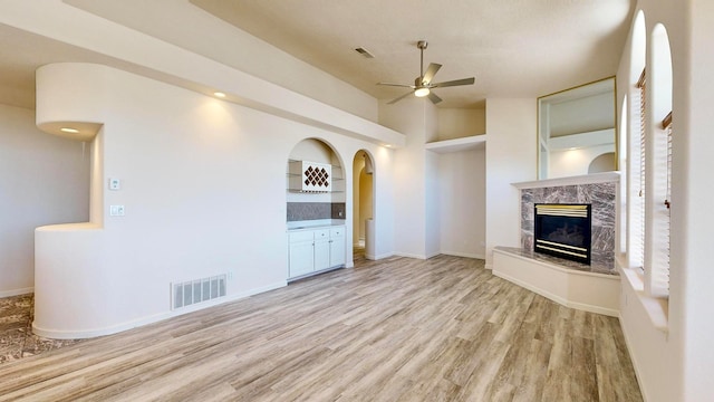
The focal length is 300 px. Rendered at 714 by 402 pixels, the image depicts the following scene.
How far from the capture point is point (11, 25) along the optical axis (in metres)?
2.37

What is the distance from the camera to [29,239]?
4406 mm

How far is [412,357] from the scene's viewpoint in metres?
2.65

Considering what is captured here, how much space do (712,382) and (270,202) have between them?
175 inches

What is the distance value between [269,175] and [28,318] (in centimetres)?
317

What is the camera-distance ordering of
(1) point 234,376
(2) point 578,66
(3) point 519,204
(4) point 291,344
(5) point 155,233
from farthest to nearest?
(3) point 519,204, (2) point 578,66, (5) point 155,233, (4) point 291,344, (1) point 234,376

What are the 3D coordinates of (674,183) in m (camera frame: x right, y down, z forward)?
(1.68, -0.09, 1.60)

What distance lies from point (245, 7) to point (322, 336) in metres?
3.99

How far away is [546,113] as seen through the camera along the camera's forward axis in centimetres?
565

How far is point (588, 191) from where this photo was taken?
4.48 m

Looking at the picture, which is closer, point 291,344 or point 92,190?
point 291,344

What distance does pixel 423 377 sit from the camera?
92.8 inches

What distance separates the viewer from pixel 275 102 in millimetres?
4301

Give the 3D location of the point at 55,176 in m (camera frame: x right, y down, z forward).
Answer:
(-4.58, -0.36, 4.59)

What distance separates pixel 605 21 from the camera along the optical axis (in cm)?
334

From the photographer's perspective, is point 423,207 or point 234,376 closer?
point 234,376

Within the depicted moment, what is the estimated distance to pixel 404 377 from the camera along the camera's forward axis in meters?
2.35

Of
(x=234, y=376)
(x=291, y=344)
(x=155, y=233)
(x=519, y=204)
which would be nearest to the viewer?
(x=234, y=376)

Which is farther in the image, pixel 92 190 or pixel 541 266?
pixel 541 266

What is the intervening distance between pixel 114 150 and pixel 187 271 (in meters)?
1.57

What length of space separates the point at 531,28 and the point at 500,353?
3.64 m

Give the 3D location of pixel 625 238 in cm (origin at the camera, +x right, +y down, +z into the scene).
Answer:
(325, 45, 365)

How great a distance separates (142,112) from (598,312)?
583cm
